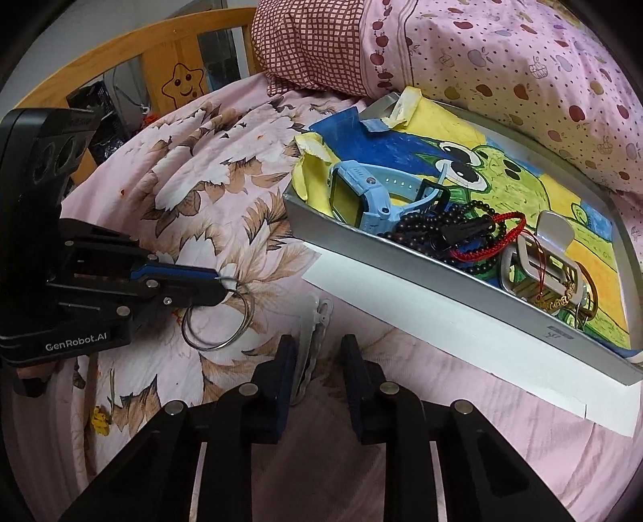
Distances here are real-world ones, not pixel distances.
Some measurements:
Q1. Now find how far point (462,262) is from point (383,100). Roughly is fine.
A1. ~22 cm.

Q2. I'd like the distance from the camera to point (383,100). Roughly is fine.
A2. ~22 cm.

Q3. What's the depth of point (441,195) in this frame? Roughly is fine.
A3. ~14 cm.

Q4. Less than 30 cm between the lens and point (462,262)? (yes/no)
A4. Yes.

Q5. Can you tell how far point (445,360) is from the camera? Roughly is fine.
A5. ~11 cm.

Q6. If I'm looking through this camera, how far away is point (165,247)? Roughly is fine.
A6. ~16 cm.

